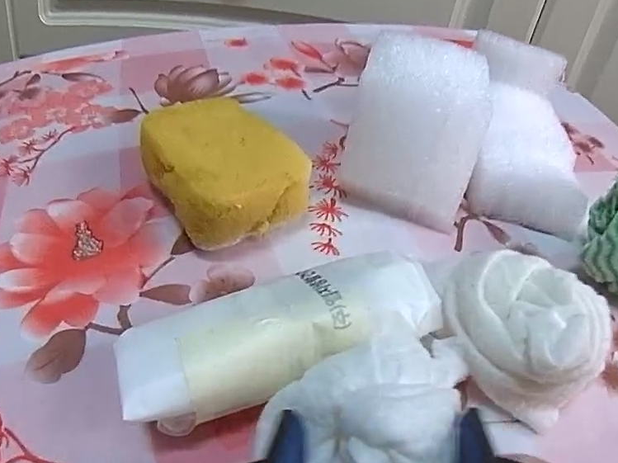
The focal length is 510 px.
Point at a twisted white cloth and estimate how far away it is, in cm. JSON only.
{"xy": [529, 328], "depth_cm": 14.1}
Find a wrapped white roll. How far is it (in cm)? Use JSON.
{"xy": [261, 336], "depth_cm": 12.9}
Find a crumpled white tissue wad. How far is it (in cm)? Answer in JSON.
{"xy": [376, 460], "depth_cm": 11.1}
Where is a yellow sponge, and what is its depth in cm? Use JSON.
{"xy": [224, 175], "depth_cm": 16.5}
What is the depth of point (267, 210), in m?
0.177
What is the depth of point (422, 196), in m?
0.204
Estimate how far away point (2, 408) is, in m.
0.125
